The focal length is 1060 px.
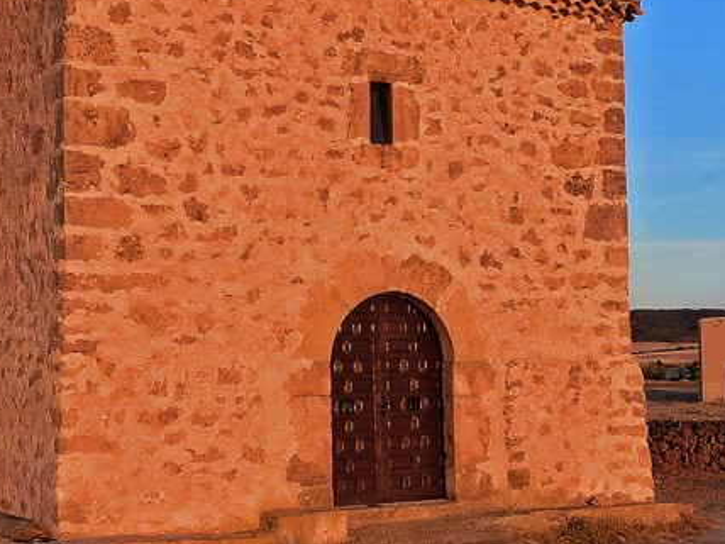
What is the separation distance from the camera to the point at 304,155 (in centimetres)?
943

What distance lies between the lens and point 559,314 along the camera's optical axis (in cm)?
1071

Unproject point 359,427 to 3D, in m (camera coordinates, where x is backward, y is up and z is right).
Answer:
(-9.68, -1.44, -0.02)

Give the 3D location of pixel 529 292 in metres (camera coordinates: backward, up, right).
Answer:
(-10.54, -0.21, 1.67)

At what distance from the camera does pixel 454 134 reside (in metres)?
10.3

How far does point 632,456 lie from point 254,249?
15.4ft

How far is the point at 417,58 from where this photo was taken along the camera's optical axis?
10.1 m

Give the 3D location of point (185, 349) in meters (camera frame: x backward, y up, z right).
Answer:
(-8.68, -0.65, -1.45)

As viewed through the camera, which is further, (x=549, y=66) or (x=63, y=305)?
(x=549, y=66)

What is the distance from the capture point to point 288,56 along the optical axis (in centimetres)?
943

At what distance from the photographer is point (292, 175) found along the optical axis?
30.6ft

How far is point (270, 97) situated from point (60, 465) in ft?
11.7

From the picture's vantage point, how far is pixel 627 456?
10905mm

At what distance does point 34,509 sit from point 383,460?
3126 mm

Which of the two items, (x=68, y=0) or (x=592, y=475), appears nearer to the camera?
(x=68, y=0)

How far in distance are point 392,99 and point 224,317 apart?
264 centimetres

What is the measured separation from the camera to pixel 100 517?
8139 millimetres

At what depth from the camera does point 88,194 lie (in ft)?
27.4

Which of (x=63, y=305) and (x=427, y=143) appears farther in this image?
(x=427, y=143)

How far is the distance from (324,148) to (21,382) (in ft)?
10.8

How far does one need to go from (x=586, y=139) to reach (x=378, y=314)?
10.1 ft
